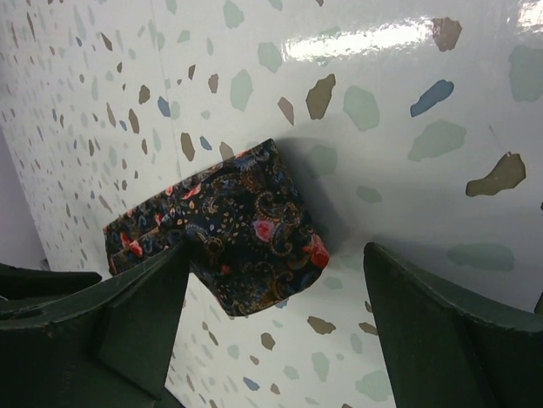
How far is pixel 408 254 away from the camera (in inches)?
5.42

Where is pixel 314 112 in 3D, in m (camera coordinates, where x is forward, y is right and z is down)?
(0.149, 0.019, -0.040)

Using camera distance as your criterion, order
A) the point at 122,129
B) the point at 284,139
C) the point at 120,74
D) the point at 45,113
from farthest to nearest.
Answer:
the point at 45,113 → the point at 122,129 → the point at 120,74 → the point at 284,139

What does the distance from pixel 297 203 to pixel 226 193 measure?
0.101 feet

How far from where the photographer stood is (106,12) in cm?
24.7

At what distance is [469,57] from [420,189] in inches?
1.82

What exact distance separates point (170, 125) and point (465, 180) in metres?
0.185

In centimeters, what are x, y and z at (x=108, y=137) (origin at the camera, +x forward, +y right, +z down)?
(30.9, -14.6, -6.0)

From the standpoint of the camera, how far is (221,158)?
0.204 meters

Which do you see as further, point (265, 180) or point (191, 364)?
point (191, 364)

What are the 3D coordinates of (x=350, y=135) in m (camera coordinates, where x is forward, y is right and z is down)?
(0.141, 0.032, -0.028)

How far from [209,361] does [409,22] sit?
0.977 ft

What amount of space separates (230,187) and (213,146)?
0.264 feet

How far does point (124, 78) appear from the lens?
25.7 cm

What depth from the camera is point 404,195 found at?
13.2 centimetres

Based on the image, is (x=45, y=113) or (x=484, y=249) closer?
(x=484, y=249)

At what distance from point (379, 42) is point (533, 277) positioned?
95 mm

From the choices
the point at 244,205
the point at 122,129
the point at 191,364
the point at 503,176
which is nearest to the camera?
the point at 503,176

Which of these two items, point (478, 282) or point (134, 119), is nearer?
point (478, 282)

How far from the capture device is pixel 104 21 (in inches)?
9.93

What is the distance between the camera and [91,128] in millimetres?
332

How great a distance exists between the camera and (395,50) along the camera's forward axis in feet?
0.388

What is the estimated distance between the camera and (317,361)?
19.9 centimetres
